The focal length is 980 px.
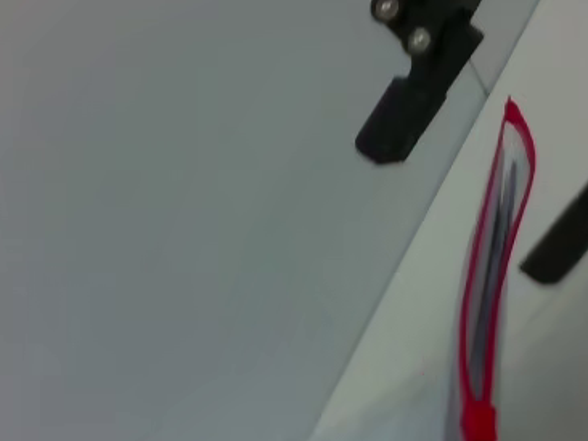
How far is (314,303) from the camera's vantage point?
0.503 meters

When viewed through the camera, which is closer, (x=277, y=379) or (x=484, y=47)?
(x=277, y=379)

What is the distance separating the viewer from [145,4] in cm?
43.2

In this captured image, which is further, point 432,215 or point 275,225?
point 432,215

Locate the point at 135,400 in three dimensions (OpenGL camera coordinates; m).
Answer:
(-0.067, -0.077, -0.411)

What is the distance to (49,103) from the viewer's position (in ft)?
1.274

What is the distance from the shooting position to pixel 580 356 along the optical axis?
1.445 ft

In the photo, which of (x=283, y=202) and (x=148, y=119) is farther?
(x=283, y=202)

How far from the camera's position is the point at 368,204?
54.5 cm

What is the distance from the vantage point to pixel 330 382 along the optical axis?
0.505 metres

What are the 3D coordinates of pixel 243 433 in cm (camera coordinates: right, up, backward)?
(-2.4, -10.0, -45.6)

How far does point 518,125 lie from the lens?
59.2cm

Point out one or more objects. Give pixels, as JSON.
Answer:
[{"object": "zipper", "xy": [479, 425]}]

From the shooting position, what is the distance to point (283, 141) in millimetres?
495

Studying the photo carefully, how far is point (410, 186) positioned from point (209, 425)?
207mm

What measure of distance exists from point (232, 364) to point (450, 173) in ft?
0.712

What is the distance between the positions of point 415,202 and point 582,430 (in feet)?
0.656
